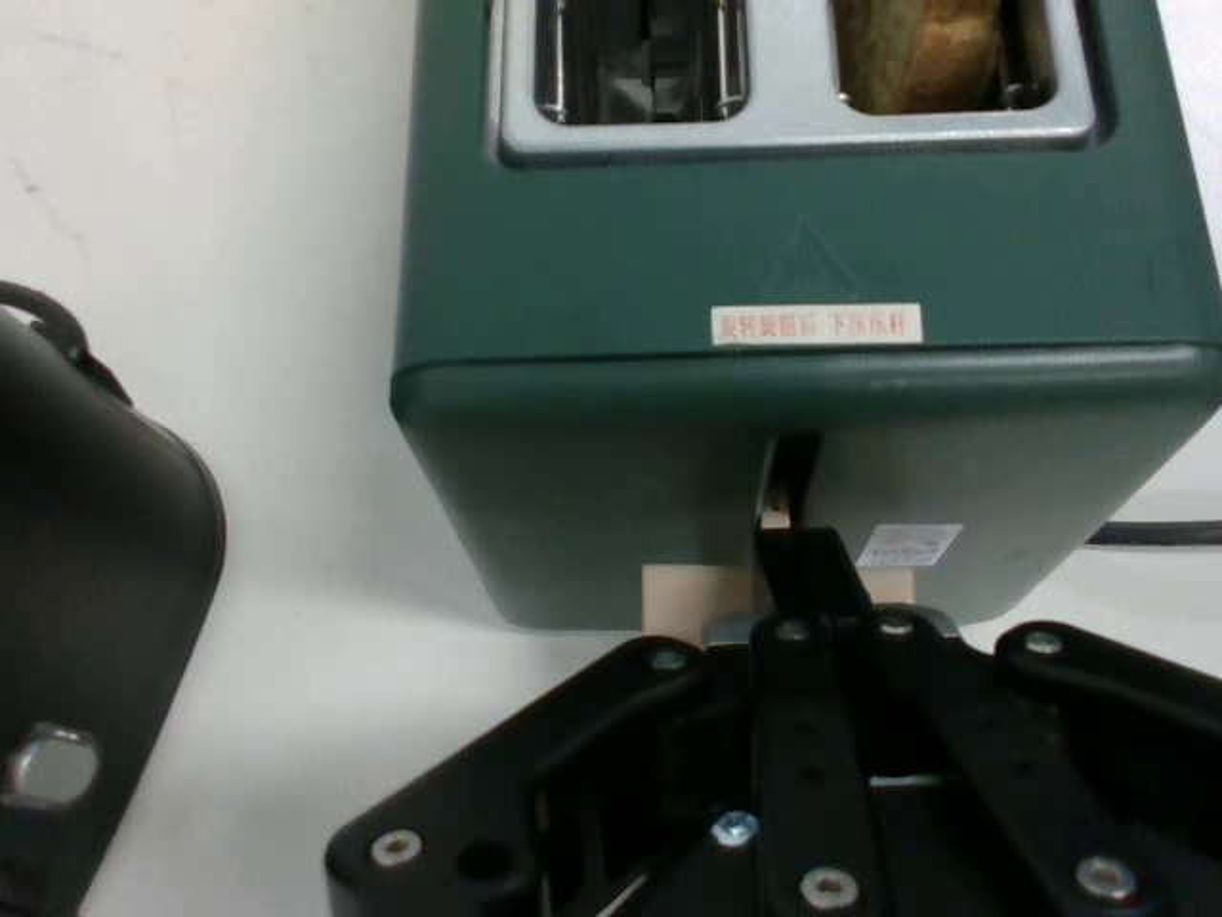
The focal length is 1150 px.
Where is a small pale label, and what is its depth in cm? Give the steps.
Location: (854, 323)
Opposite edges: (713, 325), (921, 325)
Span in pixels = 921 - 713 = 208 px
Real span ≈ 3.0 cm
Depth = focal length * real span / span in pixels = 1150 * 3.0 / 208 = 16.6 cm
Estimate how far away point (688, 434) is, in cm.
17.4
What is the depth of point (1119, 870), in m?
0.092
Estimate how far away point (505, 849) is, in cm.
10.9
